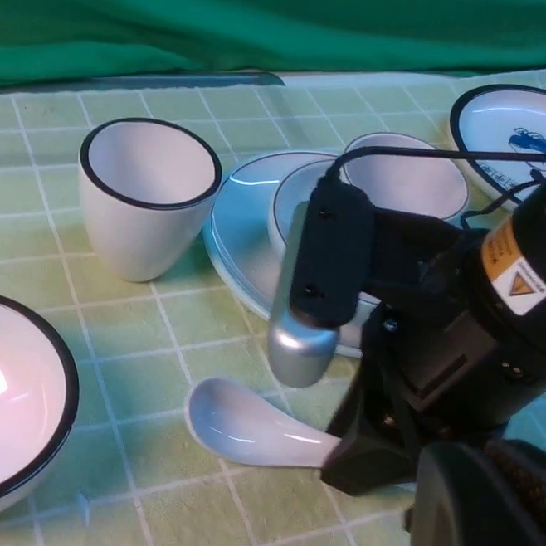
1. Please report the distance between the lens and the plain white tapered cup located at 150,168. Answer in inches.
approximately 17.1 inches
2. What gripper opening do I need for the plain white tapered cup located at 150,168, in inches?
approximately 2.8 inches
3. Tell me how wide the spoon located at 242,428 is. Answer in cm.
approximately 3.3 centimeters
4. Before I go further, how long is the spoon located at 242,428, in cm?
approximately 7.3 centimeters
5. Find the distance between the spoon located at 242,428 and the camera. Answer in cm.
approximately 37.6 centimeters
